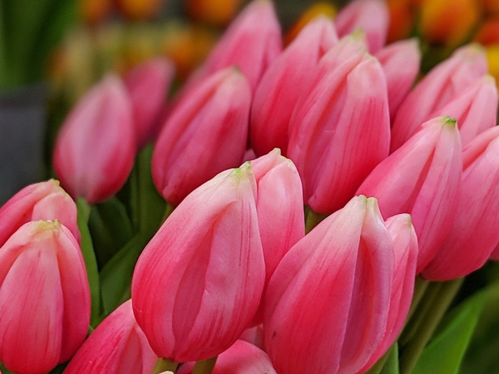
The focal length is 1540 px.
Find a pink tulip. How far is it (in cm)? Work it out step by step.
Pixel: (203, 271)
Edge pixels: (172, 360), (244, 164)
Span in pixels = sqrt((244 - 172)**2 + (360 - 164)**2) = 209 px
True span ~ 5.4 cm
Distance = focal length * true span / span in pixels = 1540 * 5.4 / 209 = 39.8 cm
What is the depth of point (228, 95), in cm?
47.3
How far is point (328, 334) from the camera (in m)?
0.402
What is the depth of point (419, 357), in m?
0.496
